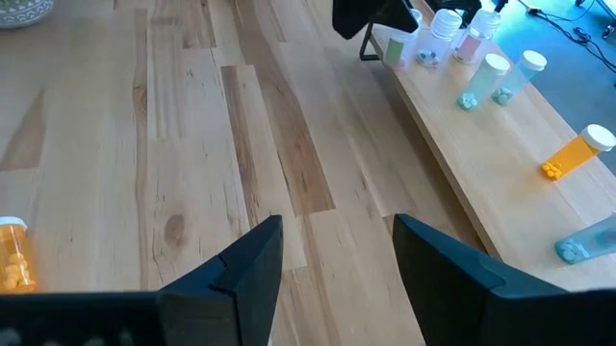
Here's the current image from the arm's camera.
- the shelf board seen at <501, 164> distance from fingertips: 29 cm.
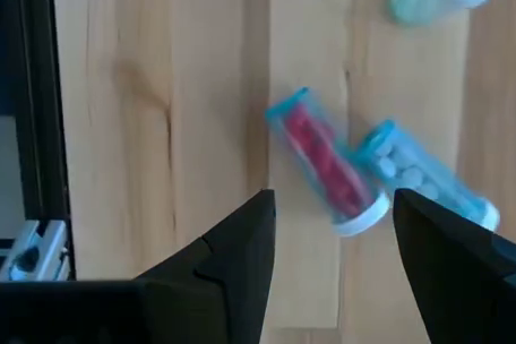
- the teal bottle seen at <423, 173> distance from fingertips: 7 cm.
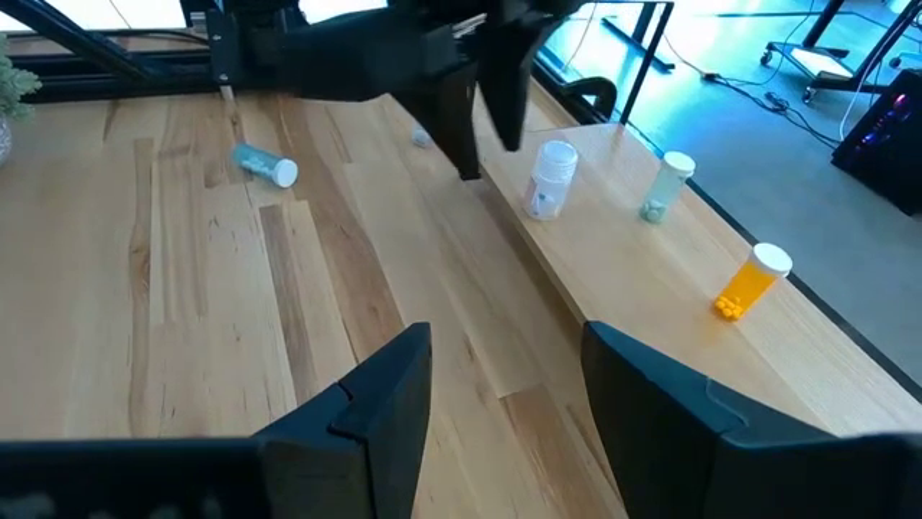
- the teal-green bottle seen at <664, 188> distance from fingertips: 34 cm.
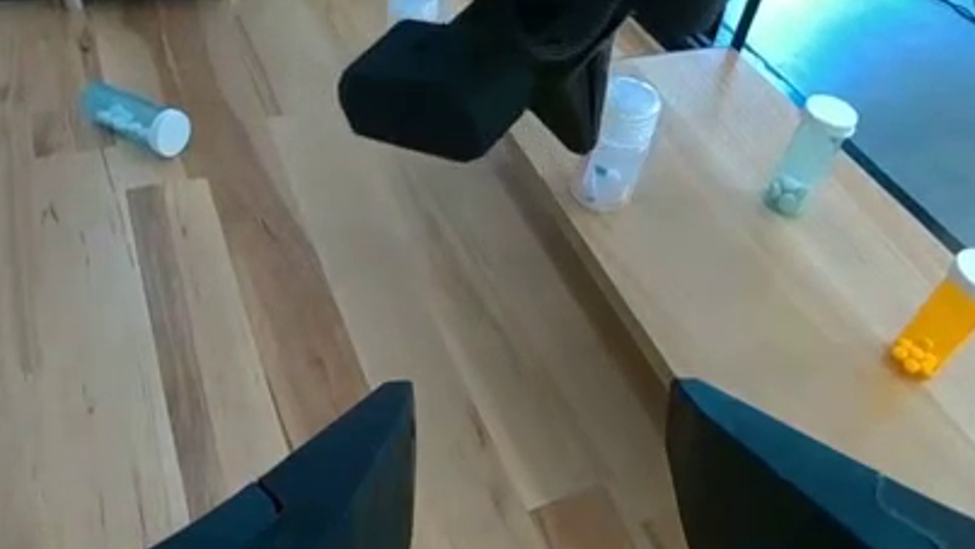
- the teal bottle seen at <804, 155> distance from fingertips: 34 cm.
